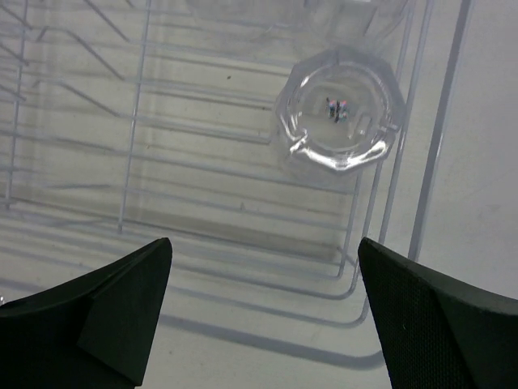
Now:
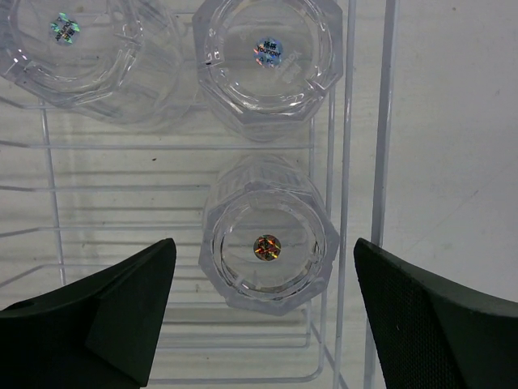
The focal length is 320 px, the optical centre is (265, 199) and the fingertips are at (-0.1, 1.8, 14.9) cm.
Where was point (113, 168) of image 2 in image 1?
[190, 81]
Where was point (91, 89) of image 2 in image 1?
out of view
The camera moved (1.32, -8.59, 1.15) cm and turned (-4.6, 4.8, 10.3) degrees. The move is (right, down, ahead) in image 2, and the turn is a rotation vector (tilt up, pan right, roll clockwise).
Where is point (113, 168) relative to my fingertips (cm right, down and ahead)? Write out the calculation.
Match in image 1: (190, 81)
Lens distortion: small
Without the rotation = (190, 81) rotated by (4.6, -4.8, -10.3) degrees = (135, 66)
Shift in y = 66 - 168 = -102 px
Pixels from centre = 66 - 199 = -133 px
Depth = (focal length × move down - pixels from centre × move ahead) / shift = (320 × (-8.59) - (-133) × 1.15) / (-102) = (-2748.8 - (-152.95)) / (-102) = -2595.85 / (-102) = 25.4 cm
Right of the camera = (x - centre x) × depth / focal length = (113 - 265) × 25.4 / 320 = -12.1 cm
Down from the camera = (y - centre y) × depth / focal length = (168 - 199) × 25.4 / 320 = -2.5 cm
From the fingertips = (right, down, depth) - fingertips = (-12.1, -2.5, 25.4) - (-0.1, 1.8, 14.9) = (-12.0, -4.3, 10.5) cm
Between the fingers? no
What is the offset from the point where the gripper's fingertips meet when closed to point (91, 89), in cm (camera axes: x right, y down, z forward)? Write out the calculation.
Match in image 1: out of view, so can't triangulate
Estimated depth ≈ 13.7 cm
Right of the camera = (x - centre x) × depth / focal length = (91 - 265) × 13.7 / 320 = -7.4 cm
Down from the camera = (y - centre y) × depth / focal length = (89 - 199) × 13.7 / 320 = -4.7 cm
From the fingertips = (right, down, depth) - fingertips = (-7.4, -4.7, 13.7) - (-0.1, 1.8, 14.9) = (-7.3, -6.5, -1.2) cm
Between the fingers? no
